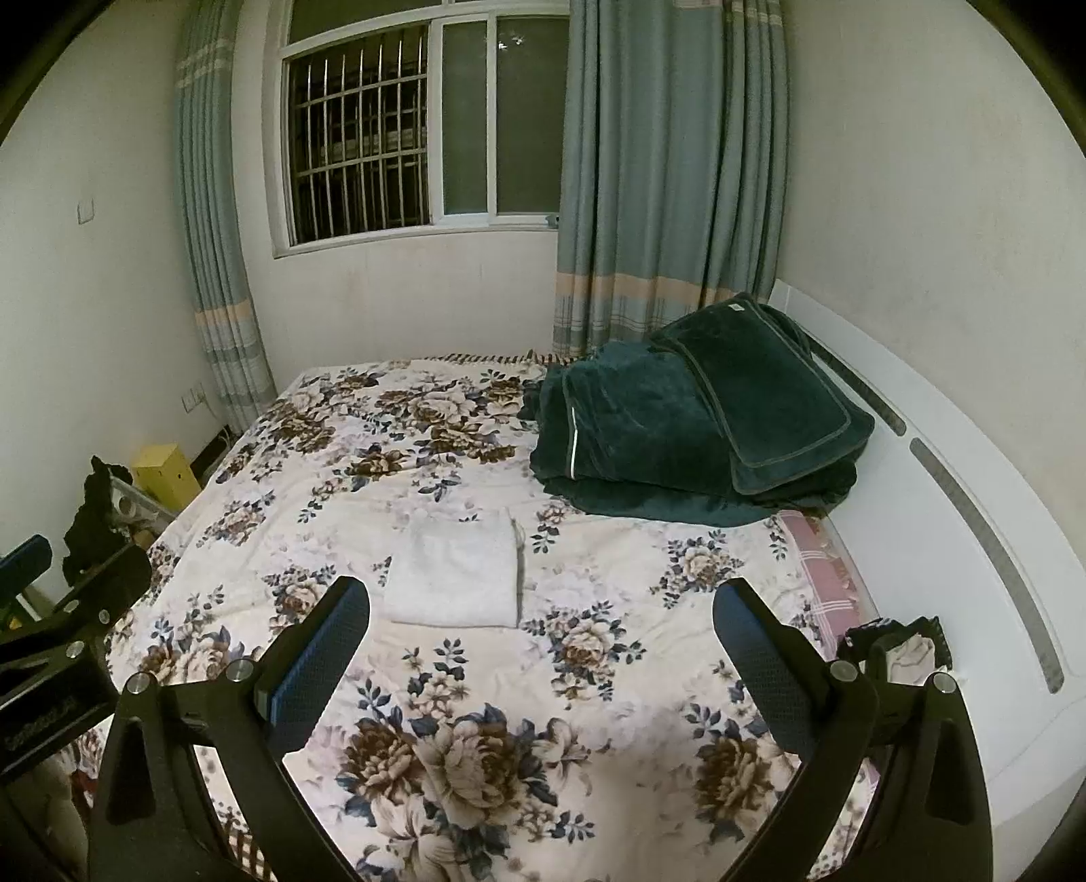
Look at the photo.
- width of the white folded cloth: 277 mm
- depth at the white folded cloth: 802 mm
